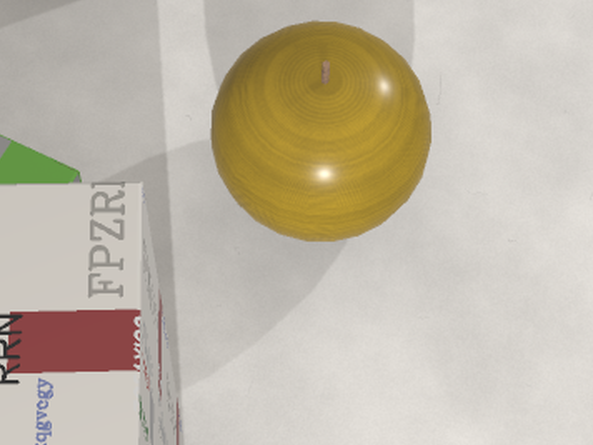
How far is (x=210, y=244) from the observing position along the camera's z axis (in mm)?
540

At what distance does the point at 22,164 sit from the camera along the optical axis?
0.472m

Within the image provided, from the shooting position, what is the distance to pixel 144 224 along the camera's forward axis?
335 millimetres

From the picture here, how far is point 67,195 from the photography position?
1.079 feet

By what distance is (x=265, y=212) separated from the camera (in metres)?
0.504

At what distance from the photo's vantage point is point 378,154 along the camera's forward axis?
490 millimetres

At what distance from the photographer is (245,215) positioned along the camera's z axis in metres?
0.545
